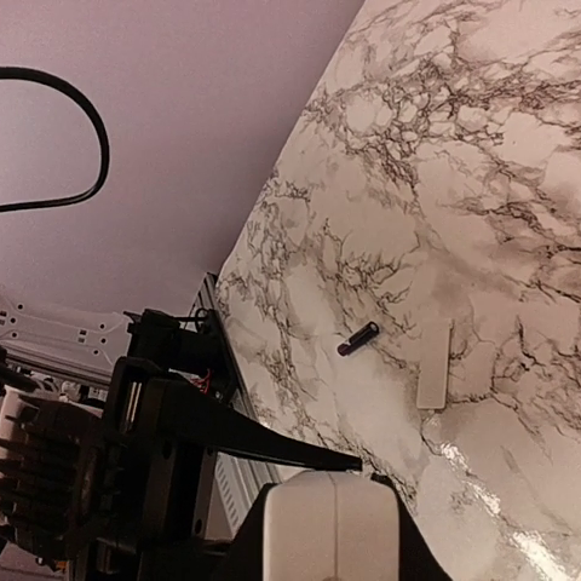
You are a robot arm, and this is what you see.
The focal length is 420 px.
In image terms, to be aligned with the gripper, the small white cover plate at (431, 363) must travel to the left.
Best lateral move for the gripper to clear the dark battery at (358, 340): left.
